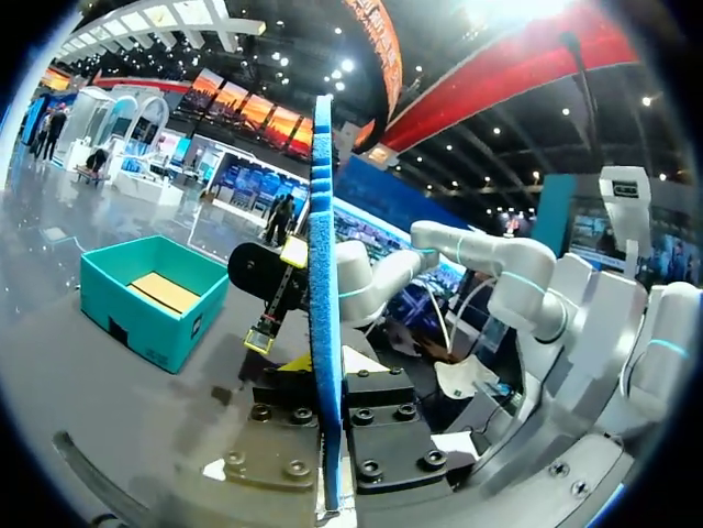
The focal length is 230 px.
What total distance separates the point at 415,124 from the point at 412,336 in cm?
471.8

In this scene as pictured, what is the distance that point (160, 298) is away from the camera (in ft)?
1.687

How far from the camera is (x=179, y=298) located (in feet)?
1.883

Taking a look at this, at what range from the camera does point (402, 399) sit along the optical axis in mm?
73

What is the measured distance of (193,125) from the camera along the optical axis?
503.7cm

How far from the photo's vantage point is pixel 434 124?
4.336 metres

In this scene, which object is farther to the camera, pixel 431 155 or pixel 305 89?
pixel 431 155

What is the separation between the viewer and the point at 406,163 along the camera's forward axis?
6974 mm

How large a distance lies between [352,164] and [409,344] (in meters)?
2.660

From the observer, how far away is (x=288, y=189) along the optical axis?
6.221 meters

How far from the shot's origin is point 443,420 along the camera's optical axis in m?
1.675

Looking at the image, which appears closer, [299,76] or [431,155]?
[299,76]

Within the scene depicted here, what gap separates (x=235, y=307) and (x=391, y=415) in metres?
0.782

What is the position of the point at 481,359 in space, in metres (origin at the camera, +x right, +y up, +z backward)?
(1.400, -0.975, -1.890)

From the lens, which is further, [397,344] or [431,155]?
[431,155]

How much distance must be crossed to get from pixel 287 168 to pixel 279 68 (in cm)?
311.8

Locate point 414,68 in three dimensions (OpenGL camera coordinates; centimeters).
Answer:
(159.3, 427.1, -362.2)

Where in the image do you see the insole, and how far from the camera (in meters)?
(322, 276), 0.072 meters
